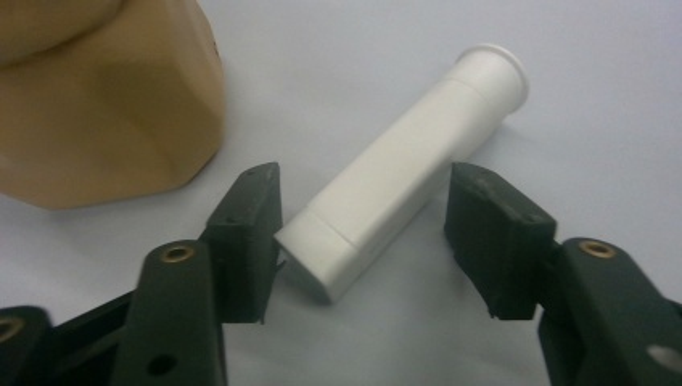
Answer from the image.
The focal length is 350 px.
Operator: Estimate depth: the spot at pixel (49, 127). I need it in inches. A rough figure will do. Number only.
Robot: 3
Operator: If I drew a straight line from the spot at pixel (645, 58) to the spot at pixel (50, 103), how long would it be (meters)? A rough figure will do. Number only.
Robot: 0.20
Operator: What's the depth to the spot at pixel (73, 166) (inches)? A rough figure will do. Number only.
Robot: 3
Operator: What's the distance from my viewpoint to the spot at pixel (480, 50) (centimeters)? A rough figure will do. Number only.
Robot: 11
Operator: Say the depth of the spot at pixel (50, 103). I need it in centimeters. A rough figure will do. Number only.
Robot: 7
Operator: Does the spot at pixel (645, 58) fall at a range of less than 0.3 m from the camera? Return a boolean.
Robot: True
